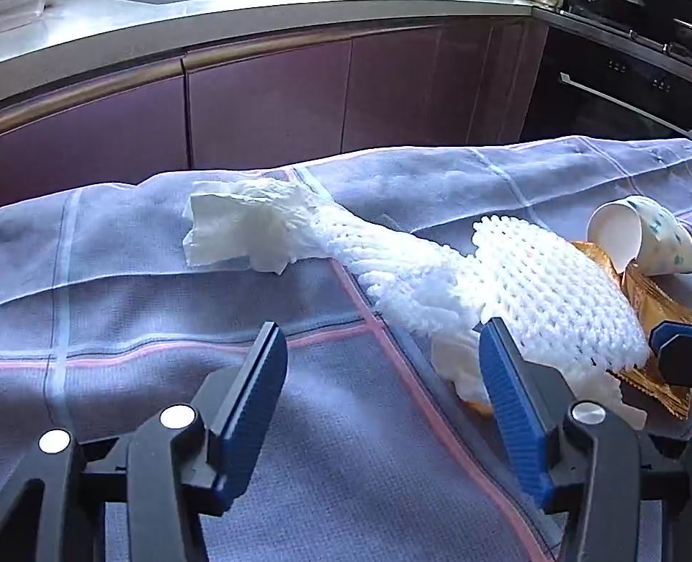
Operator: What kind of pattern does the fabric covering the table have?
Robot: Checked, with pink and pale blue lines
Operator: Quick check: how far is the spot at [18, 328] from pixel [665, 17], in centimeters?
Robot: 201.4 cm
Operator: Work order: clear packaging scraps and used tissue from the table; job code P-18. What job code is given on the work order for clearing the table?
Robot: P-18
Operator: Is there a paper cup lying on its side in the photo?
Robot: Yes, a paper cup is lying on its side at the right.
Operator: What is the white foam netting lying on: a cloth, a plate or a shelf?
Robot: Cloth
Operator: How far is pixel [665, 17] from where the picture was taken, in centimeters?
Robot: 116.5 cm
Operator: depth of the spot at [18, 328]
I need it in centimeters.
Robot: 18.3 cm
